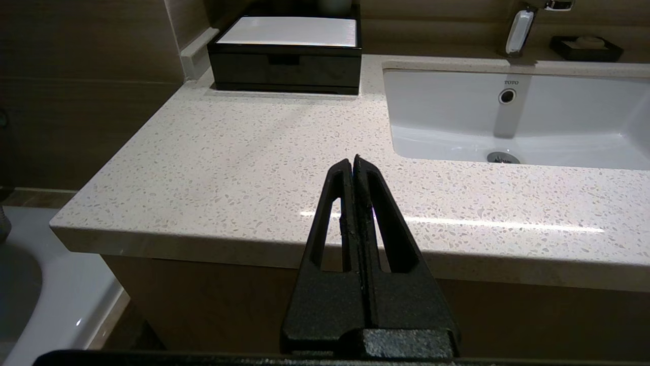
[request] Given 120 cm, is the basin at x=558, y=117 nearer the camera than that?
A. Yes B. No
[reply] A. Yes
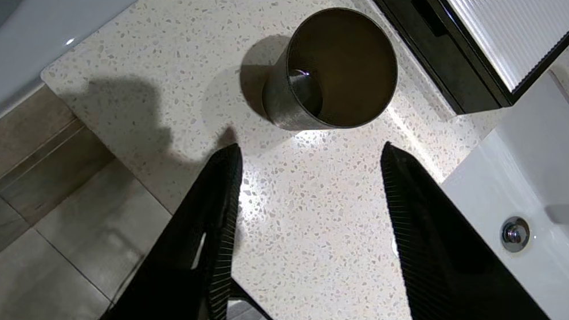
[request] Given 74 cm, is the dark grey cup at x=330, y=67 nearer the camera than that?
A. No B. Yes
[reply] B. Yes
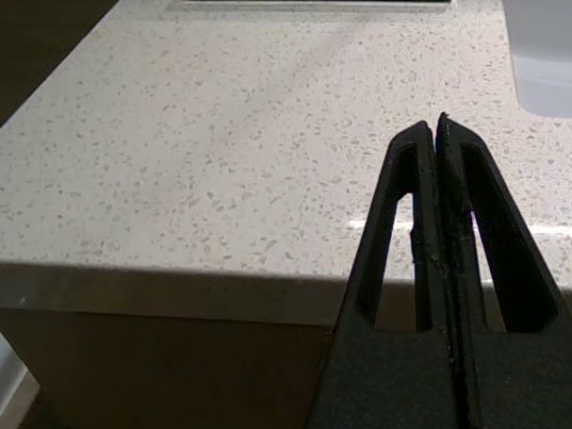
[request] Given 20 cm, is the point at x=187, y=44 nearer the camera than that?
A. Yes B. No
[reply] B. No
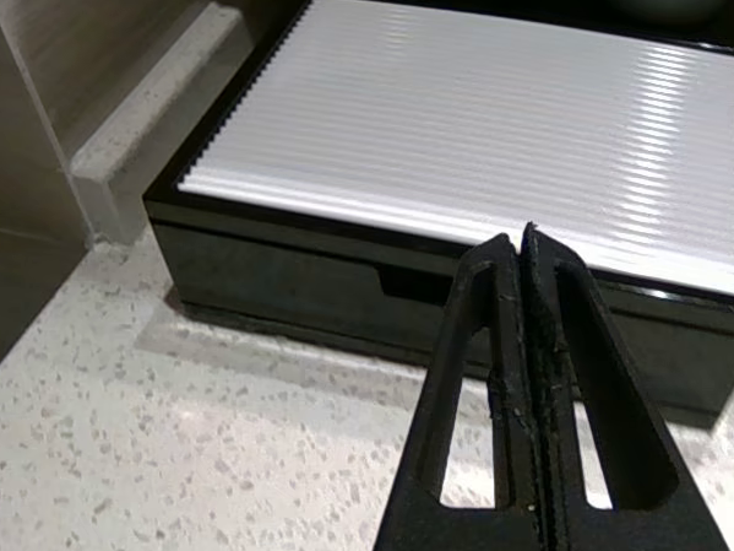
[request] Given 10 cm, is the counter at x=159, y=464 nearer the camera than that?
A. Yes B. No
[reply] B. No
